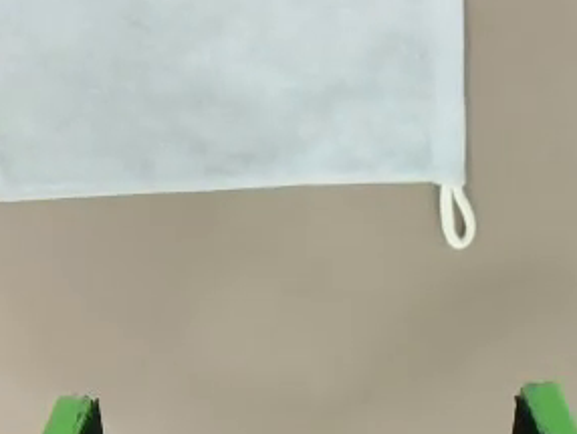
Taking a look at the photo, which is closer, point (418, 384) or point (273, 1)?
point (273, 1)

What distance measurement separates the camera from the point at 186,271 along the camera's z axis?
0.438m

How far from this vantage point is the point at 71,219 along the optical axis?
43.8cm

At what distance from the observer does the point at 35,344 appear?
0.471m

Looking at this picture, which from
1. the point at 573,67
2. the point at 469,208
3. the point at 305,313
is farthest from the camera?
the point at 305,313

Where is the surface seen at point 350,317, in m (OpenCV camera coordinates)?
(0.037, 0.060, 0.434)

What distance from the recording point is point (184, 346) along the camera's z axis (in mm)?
455

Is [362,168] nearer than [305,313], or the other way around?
[362,168]

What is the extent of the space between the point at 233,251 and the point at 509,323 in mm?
171

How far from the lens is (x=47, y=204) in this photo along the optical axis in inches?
17.23

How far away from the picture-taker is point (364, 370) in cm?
44.4

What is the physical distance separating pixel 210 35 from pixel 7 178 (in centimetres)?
16.0

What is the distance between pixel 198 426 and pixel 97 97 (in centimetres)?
22.4

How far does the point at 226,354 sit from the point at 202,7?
0.693ft

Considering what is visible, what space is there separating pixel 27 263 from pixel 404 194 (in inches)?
9.54

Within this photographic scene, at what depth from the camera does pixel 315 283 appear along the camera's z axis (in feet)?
1.410

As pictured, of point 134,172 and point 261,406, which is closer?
point 134,172

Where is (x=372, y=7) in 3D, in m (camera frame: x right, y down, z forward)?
(0.044, -0.112, 0.377)

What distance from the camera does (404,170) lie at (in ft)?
1.319

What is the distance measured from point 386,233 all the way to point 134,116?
16.0 centimetres

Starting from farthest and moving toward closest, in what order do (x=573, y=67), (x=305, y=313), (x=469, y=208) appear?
(x=305, y=313) → (x=469, y=208) → (x=573, y=67)

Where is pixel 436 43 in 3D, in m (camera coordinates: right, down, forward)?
(0.079, -0.093, 0.378)

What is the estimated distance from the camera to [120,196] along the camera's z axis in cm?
42.9
